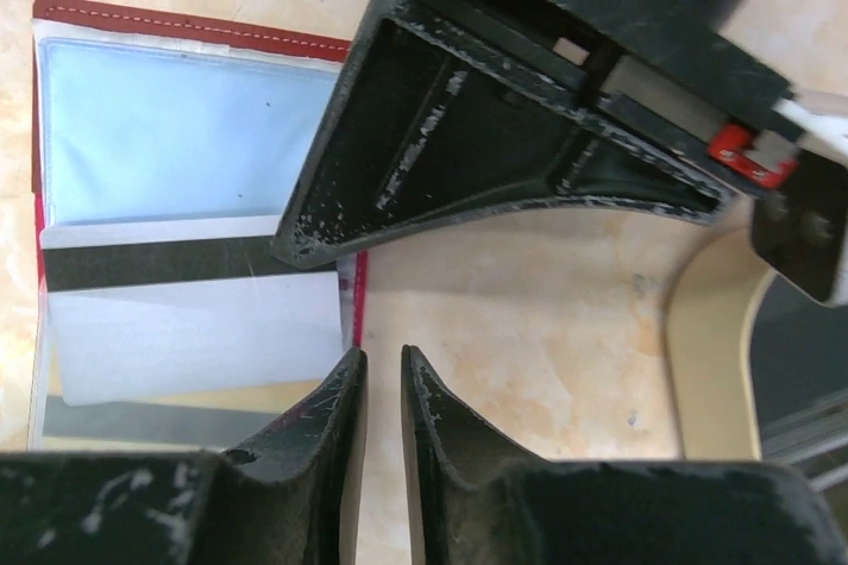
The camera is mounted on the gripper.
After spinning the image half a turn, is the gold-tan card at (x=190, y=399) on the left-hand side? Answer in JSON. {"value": "no"}
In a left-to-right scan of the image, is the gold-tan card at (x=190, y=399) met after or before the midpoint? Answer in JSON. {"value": "before"}
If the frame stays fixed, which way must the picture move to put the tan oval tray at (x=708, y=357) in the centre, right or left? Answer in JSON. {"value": "left"}
